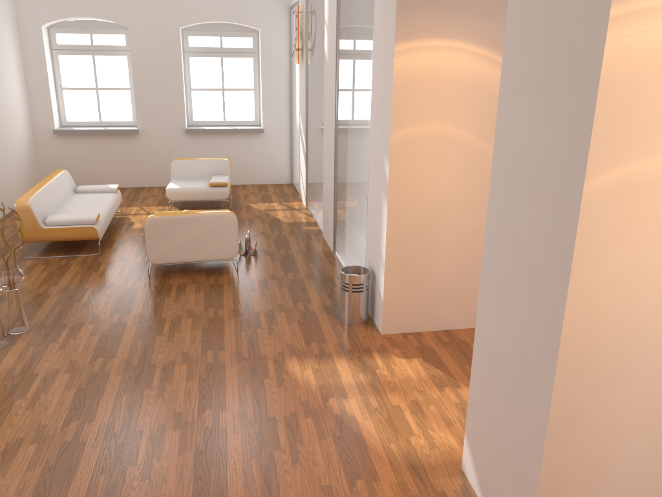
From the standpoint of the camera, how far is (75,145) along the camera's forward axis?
31.5ft

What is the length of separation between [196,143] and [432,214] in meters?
6.52

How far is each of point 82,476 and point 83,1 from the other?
27.0ft

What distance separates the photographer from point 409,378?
4.05 m

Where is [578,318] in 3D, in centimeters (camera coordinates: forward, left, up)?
(213, -92, -26)

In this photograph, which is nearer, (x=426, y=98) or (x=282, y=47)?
(x=426, y=98)

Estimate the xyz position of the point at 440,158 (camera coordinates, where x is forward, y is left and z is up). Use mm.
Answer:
(4319, -825, 679)

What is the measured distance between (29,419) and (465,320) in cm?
327

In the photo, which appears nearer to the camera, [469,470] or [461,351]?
[469,470]

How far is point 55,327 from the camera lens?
15.5 feet

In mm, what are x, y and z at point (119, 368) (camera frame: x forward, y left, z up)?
(4121, 1522, -862)

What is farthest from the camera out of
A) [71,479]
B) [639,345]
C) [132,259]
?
[132,259]

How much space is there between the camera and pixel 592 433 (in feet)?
7.61

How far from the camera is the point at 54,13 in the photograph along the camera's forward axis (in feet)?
29.4

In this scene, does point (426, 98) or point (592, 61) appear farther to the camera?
point (426, 98)

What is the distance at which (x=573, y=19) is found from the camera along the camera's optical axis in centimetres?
198

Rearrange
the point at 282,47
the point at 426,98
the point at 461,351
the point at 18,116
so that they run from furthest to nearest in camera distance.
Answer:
the point at 282,47, the point at 18,116, the point at 461,351, the point at 426,98

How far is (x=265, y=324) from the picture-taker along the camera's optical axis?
4844mm

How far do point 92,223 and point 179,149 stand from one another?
12.5ft

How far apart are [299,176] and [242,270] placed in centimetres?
357

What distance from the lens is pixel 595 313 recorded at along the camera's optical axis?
7.02 feet

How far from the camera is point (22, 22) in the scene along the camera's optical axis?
29.3ft

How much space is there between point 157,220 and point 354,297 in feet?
7.14
